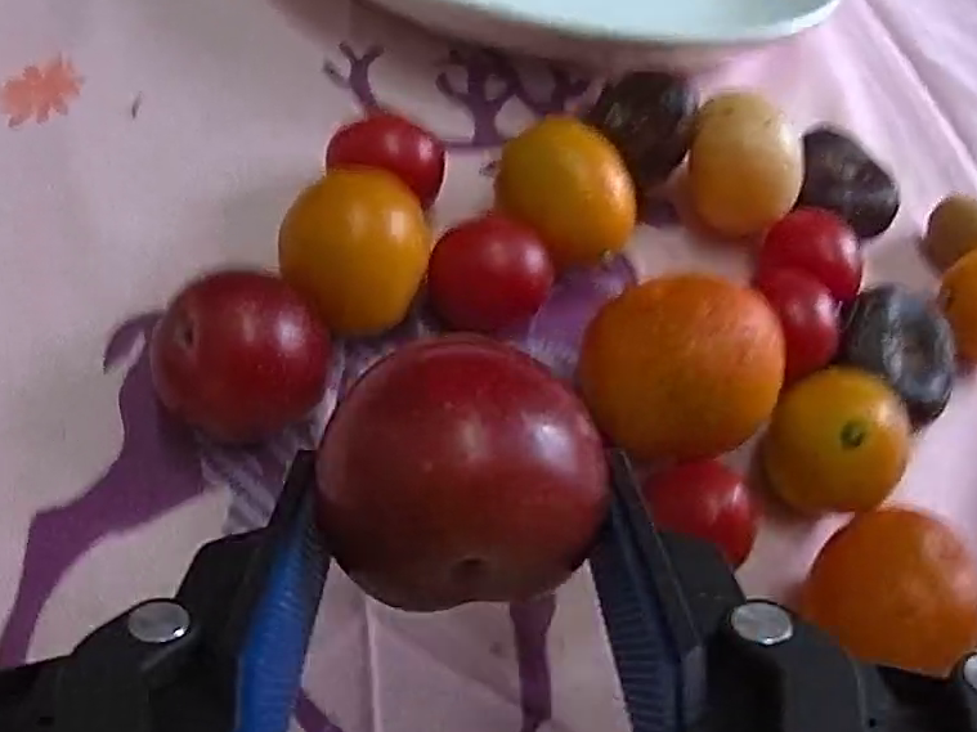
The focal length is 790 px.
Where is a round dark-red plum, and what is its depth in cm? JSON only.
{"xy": [464, 471], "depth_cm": 9.5}
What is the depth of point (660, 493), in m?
0.158
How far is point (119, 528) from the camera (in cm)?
16.0
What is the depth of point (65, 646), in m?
0.141
